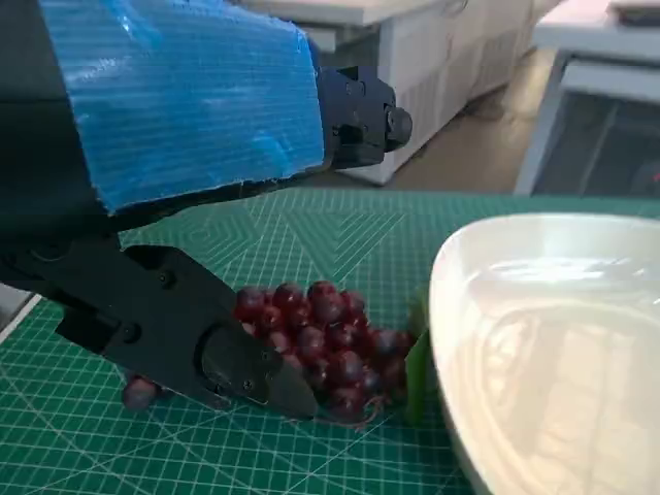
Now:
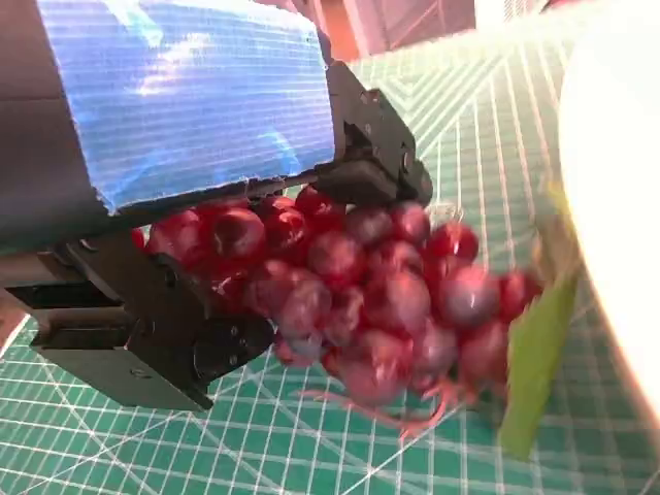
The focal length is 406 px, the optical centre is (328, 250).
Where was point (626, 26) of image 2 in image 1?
[463, 241]
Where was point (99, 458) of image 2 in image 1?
[93, 470]
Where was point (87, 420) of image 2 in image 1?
[76, 442]
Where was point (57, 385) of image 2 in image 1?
[39, 412]
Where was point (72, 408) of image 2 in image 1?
[59, 432]
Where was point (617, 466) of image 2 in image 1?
[438, 467]
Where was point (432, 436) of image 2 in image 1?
[346, 454]
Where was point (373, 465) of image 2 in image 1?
[310, 470]
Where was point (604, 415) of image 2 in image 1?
[435, 442]
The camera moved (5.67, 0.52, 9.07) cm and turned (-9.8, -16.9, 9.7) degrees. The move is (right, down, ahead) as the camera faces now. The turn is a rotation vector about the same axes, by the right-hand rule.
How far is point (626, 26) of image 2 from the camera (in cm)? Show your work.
In image 1: (463, 241)
Lens distortion: small
Without the rotation = (463, 241) rotated by (9.8, 16.9, -9.7) degrees = (610, 124)
Shift in y = 124 - 26 = 98 px
Pixels from centre = 124 - 250 = -126 px
Depth = (focal length * move down - pixels from centre * move ahead) / shift = (406 * 0.52 - (-126) * 9.07) / 98 = (211.12 - (-1142.82)) / 98 = 1353.94 / 98 = 13.8 cm
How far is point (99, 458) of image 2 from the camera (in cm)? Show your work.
In image 1: (93, 470)
Lens distortion: small
Without the rotation = (93, 470) rotated by (9.8, 16.9, -9.7) degrees = (271, 391)
Shift in x = 271 - 99 = 172 px
Pixels from centre = 271 - 328 = -57 px
Depth = (focal length * move right - pixels from centre * move ahead) / shift = (406 * 5.67 - (-57) * 9.07) / 172 = (2302.02 - (-516.99)) / 172 = 2819.01 / 172 = 16.4 cm
